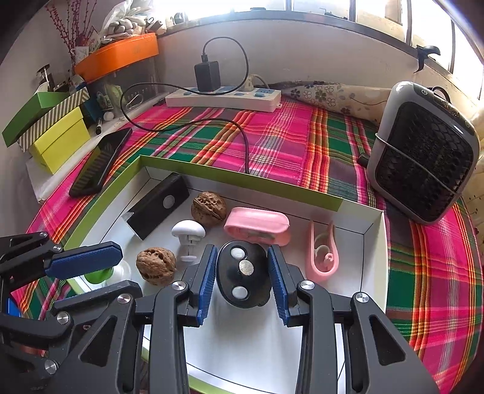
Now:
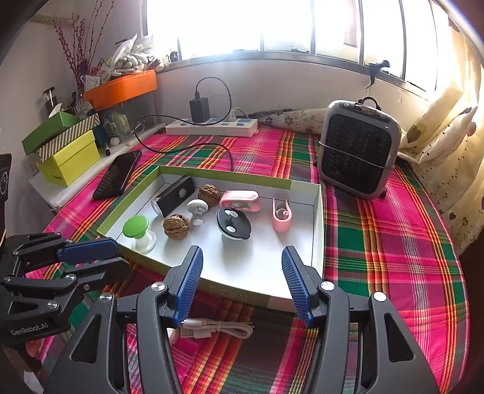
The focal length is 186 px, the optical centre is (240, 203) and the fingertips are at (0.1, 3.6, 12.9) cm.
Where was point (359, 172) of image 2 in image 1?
[423, 189]
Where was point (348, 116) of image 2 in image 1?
[424, 108]
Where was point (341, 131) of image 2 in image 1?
[411, 128]
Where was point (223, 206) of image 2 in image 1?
[230, 235]
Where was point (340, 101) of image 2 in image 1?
[413, 83]
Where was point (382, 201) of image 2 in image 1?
[434, 225]
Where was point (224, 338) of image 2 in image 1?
out of view
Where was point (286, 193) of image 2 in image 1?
[330, 215]
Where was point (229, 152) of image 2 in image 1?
[243, 133]
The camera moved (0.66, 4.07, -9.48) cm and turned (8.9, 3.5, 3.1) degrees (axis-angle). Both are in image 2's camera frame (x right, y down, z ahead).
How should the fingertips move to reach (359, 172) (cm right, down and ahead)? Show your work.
In image 1: (423, 189)
Lens distortion: too large to triangulate
Depth ~ 22.1 cm
Right of the camera ~ 16.6 cm
Down from the camera ~ -4.3 cm
Offset = (right, down, depth) - fingertips = (16.6, -4.3, 22.1) - (0.1, 3.6, 12.9) = (16.5, -7.9, 9.2) cm
Would the fingertips close on that exact spot? no
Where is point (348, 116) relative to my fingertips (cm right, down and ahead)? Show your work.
In image 1: (424, 108)
Lens distortion: too large to triangulate
Depth ~ 19.6 cm
Right of the camera ~ 14.1 cm
Down from the camera ~ -11.4 cm
Offset = (right, down, depth) - fingertips = (14.1, -11.4, 19.6) - (0.1, 3.6, 12.9) = (14.0, -15.0, 6.7) cm
Would the fingertips close on that exact spot? no
